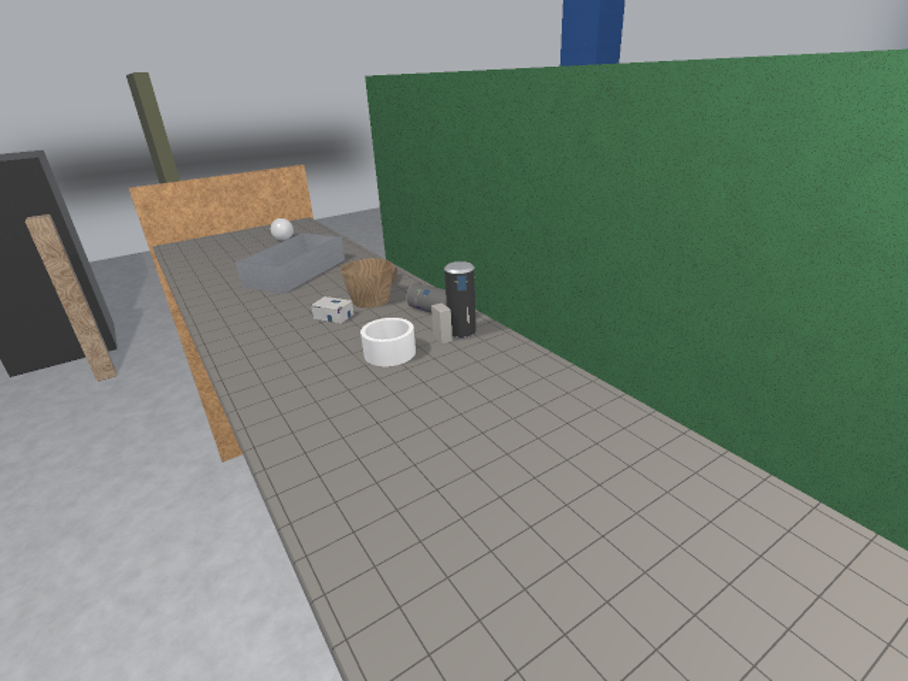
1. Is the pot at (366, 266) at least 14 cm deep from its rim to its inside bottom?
no
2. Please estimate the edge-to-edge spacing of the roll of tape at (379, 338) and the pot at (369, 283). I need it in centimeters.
15
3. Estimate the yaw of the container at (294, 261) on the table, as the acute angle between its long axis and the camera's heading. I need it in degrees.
25
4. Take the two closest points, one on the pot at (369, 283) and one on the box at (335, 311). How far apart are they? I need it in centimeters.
3
